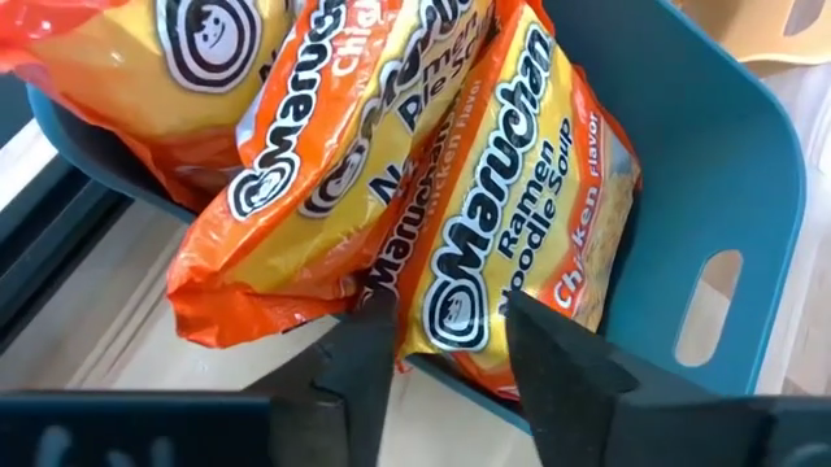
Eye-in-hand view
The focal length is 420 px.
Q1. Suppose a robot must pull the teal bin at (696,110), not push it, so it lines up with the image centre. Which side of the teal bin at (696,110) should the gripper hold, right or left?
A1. left

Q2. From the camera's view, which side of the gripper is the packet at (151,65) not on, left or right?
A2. right

